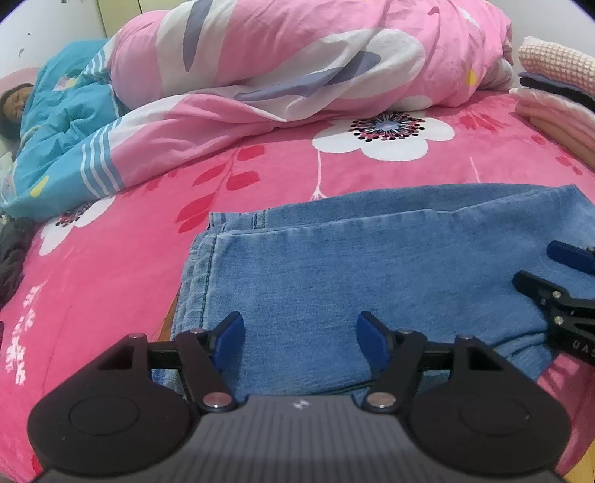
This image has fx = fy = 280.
Taking depth into account, pixel (x=337, y=332) and pixel (x=153, y=194) are 37.5 cm apart.
From where the picture was taken, pixel (x=200, y=295) is about 18.6 cm away.
The distance separating pixel (x=285, y=35) and pixel (x=203, y=281) is roughly 38.1 cm.
